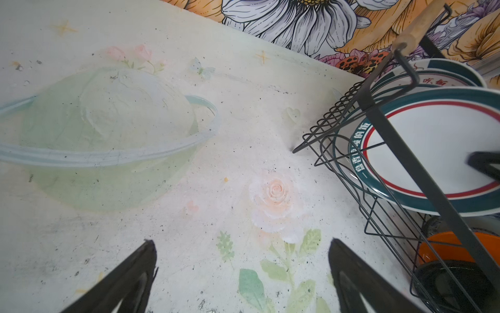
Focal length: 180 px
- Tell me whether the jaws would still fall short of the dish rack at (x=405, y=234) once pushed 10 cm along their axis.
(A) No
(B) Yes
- (B) Yes
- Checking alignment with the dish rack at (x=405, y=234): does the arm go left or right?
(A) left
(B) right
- (B) right
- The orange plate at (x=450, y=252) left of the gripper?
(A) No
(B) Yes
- (A) No
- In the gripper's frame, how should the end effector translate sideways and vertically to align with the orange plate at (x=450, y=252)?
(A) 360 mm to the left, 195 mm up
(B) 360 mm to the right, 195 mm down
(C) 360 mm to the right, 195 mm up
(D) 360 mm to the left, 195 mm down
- (B) 360 mm to the right, 195 mm down
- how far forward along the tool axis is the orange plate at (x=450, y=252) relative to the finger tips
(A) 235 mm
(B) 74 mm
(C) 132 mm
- (C) 132 mm
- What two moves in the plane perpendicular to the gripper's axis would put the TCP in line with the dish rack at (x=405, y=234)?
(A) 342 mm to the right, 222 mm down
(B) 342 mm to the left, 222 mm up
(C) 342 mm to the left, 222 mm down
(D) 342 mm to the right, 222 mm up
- (A) 342 mm to the right, 222 mm down
